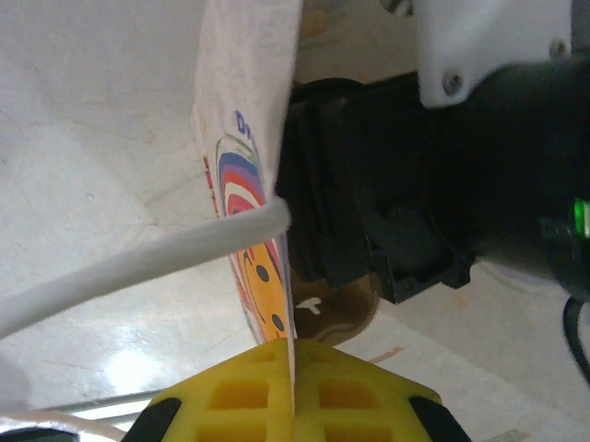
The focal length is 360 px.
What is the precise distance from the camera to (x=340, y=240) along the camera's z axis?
0.374 ft

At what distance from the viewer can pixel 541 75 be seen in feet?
0.27

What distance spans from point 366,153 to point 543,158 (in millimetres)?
39

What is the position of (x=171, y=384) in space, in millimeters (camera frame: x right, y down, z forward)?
(-108, 147, 326)

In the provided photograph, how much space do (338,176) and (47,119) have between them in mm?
268

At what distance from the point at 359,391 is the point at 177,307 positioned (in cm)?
27.6

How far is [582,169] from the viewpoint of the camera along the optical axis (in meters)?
0.07

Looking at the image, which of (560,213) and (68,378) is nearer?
(560,213)

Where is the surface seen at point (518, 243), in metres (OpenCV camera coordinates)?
(0.053, 0.005, 0.083)

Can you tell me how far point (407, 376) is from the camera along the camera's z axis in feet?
1.34

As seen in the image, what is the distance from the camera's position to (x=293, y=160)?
0.11 metres

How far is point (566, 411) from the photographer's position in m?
0.42

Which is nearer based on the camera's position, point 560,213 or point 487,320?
point 560,213

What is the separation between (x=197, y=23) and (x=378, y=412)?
317 millimetres

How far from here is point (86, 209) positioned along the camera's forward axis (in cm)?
28.6

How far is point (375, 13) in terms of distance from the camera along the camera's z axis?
266 millimetres

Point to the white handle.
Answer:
(139, 262)

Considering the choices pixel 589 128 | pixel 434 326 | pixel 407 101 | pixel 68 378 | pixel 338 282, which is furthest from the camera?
pixel 434 326
